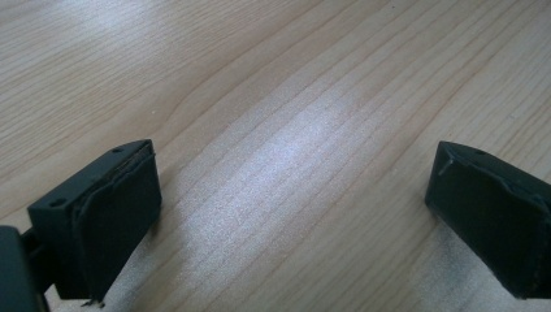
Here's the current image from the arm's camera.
Which of the table at (293, 130) and the spot at pixel (526, 25) is at the front, depth-wise? -> table at (293, 130)
Which of the spot at pixel (241, 254) and the spot at pixel (260, 92) is at the front, depth-wise? -> spot at pixel (241, 254)
Which of the spot at pixel (109, 29) and the spot at pixel (546, 180) is at the front, depth-wise? -> spot at pixel (546, 180)
What's the range from the camera to the spot at pixel (385, 89) in centimeters? Roughly is fine. Digits only. -> 12
Depth of the spot at pixel (254, 181) from the viewer in centimeters? Roughly is fine. Digits only. -> 10
